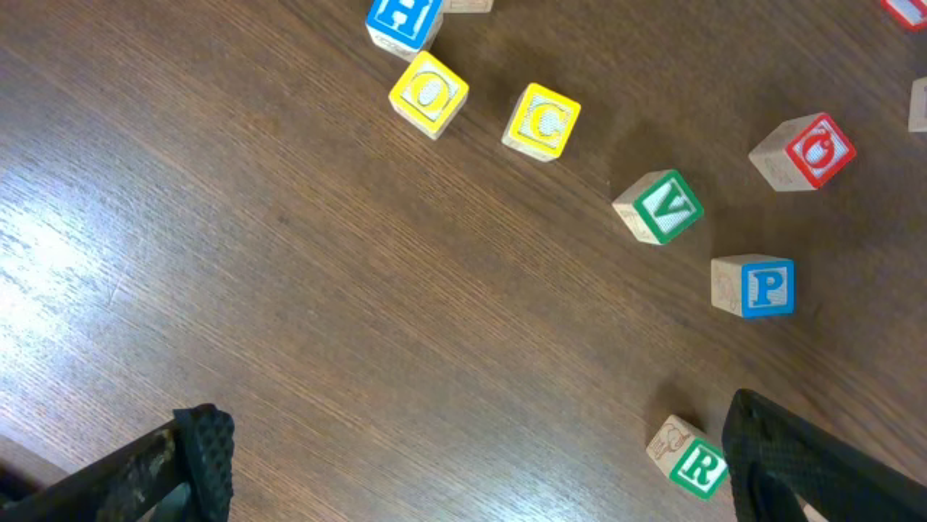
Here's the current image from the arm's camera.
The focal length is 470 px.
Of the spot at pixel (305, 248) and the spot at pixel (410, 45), the spot at pixel (305, 248) is lower.
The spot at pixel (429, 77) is 3cm above the table.
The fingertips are 19cm off the table.
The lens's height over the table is 28cm.
